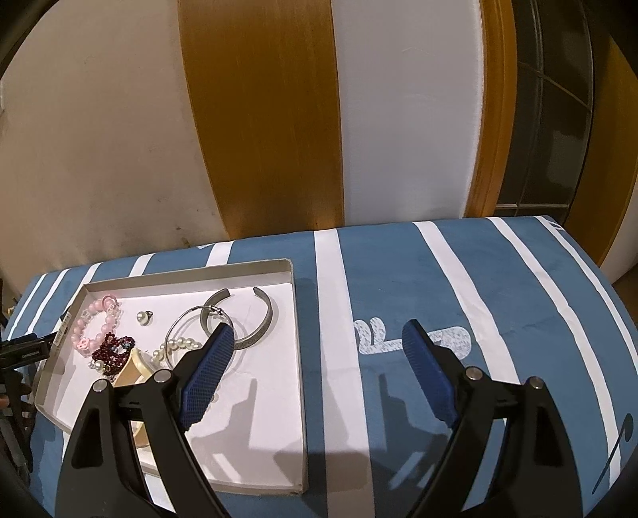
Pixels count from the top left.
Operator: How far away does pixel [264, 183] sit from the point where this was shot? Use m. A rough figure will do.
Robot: approximately 0.28 m
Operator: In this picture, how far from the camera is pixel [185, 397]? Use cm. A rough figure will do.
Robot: approximately 6 cm
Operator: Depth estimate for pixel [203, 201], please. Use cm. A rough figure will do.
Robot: approximately 31 cm
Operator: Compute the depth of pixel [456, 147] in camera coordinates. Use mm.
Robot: approximately 268 mm
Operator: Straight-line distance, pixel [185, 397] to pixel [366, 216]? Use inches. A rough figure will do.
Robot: approximately 12 in
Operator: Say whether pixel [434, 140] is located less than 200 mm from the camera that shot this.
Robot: no
